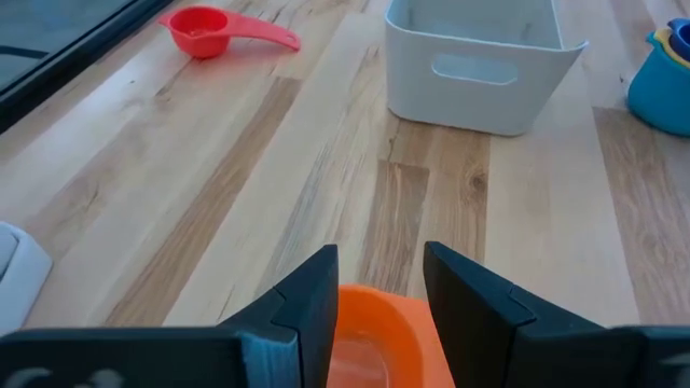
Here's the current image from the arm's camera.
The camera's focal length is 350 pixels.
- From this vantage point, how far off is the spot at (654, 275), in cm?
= 22.1
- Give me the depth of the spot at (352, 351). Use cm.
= 19.0
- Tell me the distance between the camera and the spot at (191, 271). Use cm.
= 22.4
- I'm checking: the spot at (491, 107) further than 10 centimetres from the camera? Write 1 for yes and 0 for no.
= 1
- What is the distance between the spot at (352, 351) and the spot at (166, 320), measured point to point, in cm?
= 11.1
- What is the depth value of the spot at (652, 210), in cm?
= 25.2
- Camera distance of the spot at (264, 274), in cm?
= 22.3
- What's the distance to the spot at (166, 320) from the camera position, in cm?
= 20.5
